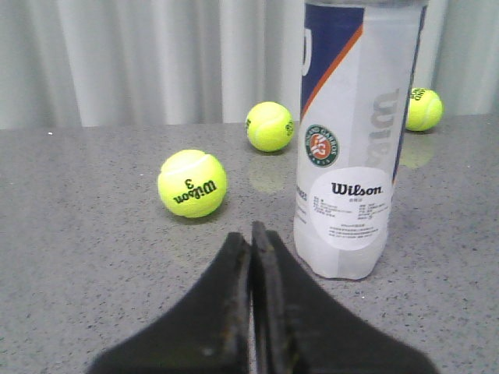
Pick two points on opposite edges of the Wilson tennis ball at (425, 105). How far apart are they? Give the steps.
Real size ≈ 6.1 cm
Edge pixels: (422, 130), (428, 90)
Size in the image = √((428 − 422)² + (130 − 90)²) = 40 px
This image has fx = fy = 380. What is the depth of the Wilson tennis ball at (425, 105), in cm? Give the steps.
Depth = focal length × real size ÷ size in the image = 380 × 6.1 ÷ 40 = 58.0 cm
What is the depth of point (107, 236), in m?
0.360
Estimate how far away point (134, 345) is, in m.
0.060
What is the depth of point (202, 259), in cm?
32.9
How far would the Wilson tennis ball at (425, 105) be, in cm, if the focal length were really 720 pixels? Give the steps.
Depth = focal length × real size ÷ size in the image = 720 × 6.1 ÷ 40 = 109.8 cm
